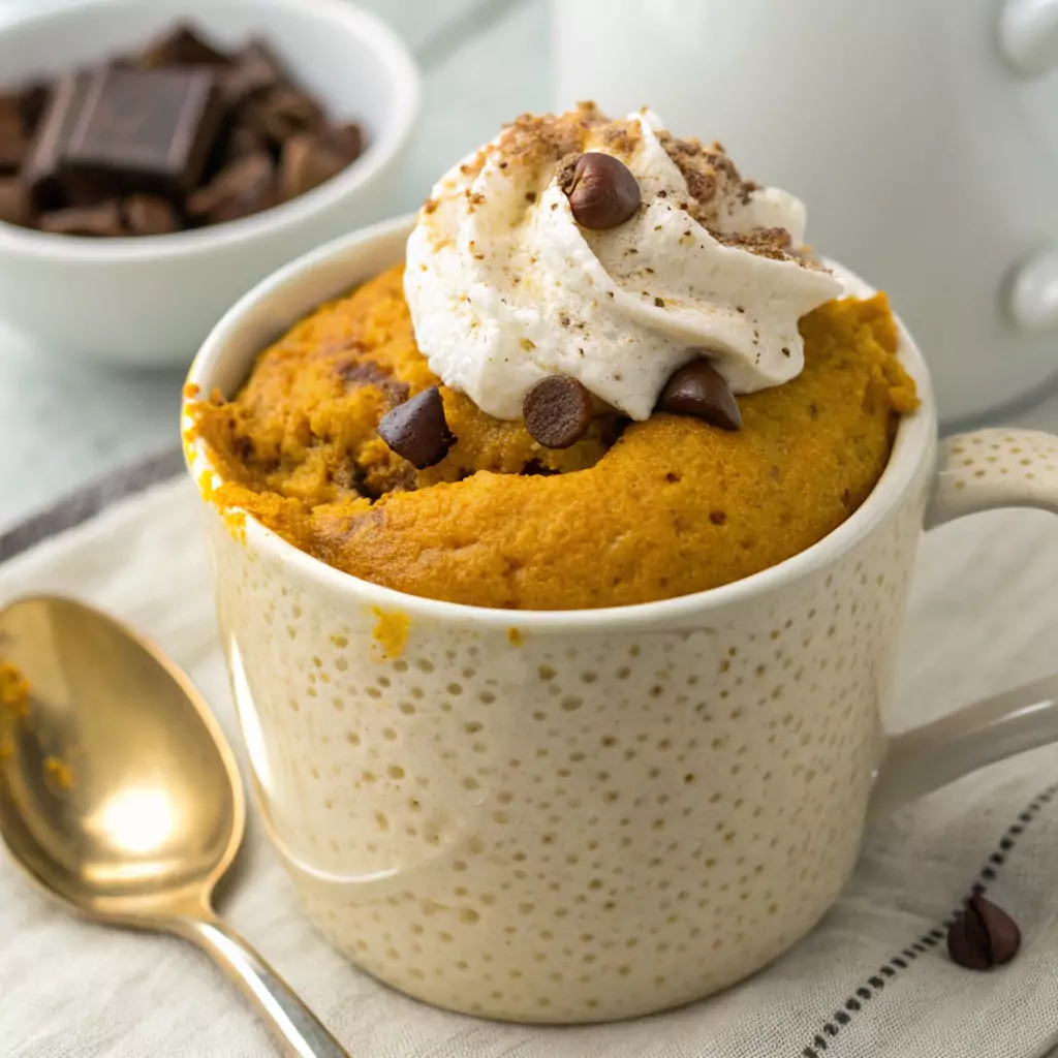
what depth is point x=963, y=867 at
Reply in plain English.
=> 0.296 m or so.
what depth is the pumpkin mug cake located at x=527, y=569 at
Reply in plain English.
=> 0.245 m or so.
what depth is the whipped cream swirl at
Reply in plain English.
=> 0.255 m or so.
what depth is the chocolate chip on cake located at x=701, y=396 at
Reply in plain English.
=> 0.252 m or so.
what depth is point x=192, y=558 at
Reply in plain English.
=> 0.355 m or so.
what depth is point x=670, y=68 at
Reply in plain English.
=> 0.342 m or so.
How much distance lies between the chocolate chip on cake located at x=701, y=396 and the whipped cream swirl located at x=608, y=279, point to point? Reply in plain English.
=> The distance is about 0.018 m.
